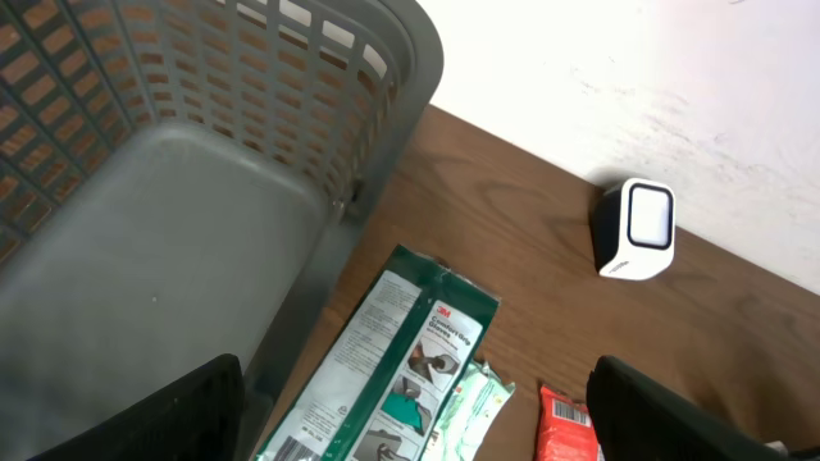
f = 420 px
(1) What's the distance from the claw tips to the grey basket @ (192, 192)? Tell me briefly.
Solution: Distance from the fingertips to the grey basket @ (192, 192): 0.418 m.
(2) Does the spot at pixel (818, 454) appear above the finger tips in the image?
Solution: No.
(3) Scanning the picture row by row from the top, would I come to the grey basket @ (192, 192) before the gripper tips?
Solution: Yes.
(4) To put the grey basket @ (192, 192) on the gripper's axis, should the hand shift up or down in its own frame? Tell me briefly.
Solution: It's down in the gripper's frame.
